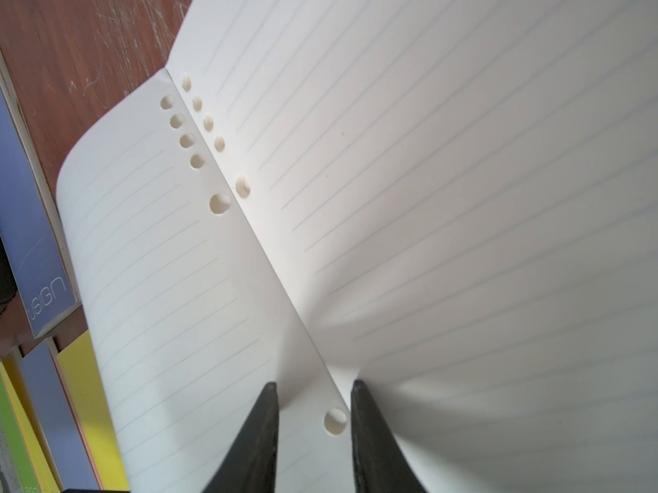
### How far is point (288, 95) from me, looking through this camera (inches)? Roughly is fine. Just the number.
4

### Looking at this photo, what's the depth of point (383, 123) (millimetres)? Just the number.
80

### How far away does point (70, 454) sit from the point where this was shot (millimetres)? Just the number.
281

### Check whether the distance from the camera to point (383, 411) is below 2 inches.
No

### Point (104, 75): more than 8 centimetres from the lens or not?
Yes

